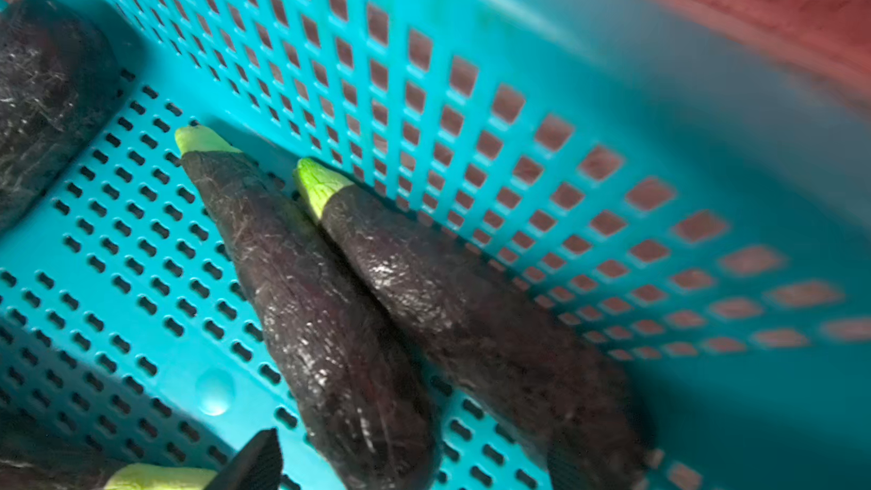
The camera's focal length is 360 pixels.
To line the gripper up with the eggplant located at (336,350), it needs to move 3 centimetres to the left.
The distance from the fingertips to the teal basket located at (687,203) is 8 centimetres.
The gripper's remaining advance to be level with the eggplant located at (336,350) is 3 centimetres.
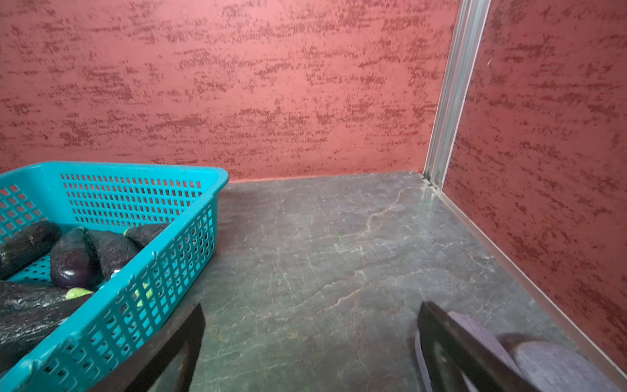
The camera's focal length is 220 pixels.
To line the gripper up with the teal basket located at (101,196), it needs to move 34 centimetres to the left.
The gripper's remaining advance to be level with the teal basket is 25 centimetres.
